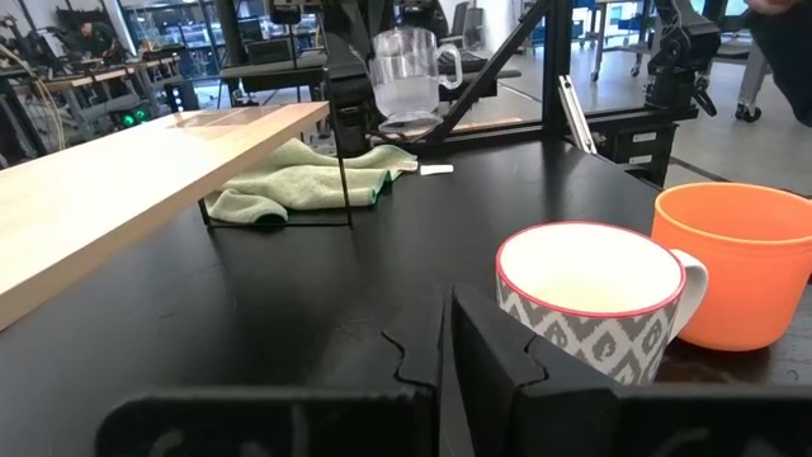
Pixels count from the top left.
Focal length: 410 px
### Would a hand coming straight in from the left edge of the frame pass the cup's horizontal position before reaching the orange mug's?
Yes.

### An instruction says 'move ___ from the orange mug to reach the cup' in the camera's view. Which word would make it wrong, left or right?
Right.

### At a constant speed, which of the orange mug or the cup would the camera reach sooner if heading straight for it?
The cup.

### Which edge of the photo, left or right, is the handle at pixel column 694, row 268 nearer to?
Right.

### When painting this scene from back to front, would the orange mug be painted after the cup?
No.

